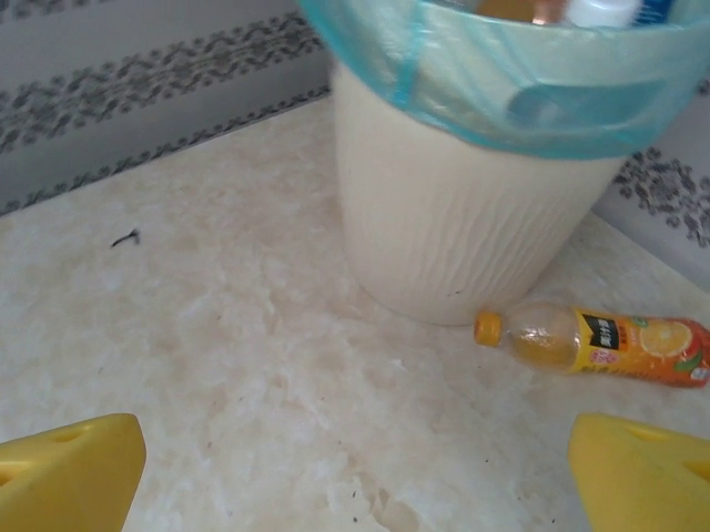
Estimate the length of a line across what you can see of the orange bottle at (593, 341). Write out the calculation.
Physical span ≈ 5.3 cm
Edges: (590, 371), (597, 311)
Span in the image = sqrt((597 - 590)^2 + (371 - 311)^2) = 60 px
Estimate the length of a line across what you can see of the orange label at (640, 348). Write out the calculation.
Physical span ≈ 5.2 cm
Edges: (638, 377), (644, 318)
Span in the image = sqrt((644 - 638)^2 + (377 - 318)^2) = 59 px
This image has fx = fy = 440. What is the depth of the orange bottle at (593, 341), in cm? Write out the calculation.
Distance from the camera = focal length * physical span / span in the image = 440 * 5.3 / 60 = 38.9 cm
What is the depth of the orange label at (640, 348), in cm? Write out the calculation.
Distance from the camera = focal length * physical span / span in the image = 440 * 5.2 / 59 = 38.8 cm
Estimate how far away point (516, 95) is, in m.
0.224
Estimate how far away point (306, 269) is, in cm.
47.9
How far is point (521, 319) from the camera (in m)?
0.399
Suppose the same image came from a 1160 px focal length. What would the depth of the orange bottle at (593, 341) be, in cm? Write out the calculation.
Distance from the camera = focal length * physical span / span in the image = 1160 * 5.3 / 60 = 102.5 cm
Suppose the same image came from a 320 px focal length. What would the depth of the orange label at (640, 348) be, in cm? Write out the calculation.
Distance from the camera = focal length * physical span / span in the image = 320 * 5.2 / 59 = 28.2 cm
